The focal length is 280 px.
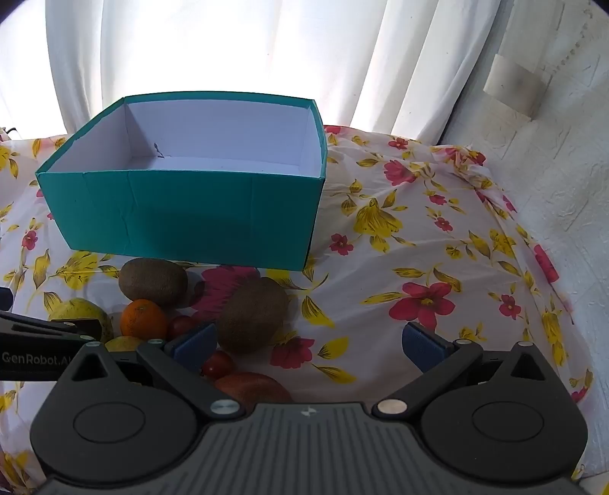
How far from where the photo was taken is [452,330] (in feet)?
0.879

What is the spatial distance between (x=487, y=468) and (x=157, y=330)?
8.66 inches

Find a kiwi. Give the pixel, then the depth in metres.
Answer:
(252, 318), 0.210 metres

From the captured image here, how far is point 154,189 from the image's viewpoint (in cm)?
19.9

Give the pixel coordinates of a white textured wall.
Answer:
(551, 160)

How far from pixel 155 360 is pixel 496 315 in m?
0.356

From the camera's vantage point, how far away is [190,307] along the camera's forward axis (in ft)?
0.785

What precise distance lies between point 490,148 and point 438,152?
0.121 m

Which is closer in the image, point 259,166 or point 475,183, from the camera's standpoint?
point 259,166

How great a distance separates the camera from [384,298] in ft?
0.916

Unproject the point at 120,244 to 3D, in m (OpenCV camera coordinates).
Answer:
(-0.192, -0.012, 0.246)

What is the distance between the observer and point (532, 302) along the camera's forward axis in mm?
316

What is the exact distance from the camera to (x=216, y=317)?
23.8 cm

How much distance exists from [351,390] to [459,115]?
61.6 cm

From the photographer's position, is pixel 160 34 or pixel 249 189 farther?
pixel 160 34

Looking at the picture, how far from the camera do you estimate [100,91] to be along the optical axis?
1.134 ft

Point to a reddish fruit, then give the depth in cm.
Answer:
[251,386], 16.3 cm

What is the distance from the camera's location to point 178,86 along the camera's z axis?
0.398 meters

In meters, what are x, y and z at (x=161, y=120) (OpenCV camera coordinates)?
(-0.216, -0.199, 0.342)

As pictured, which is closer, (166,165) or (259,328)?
(259,328)
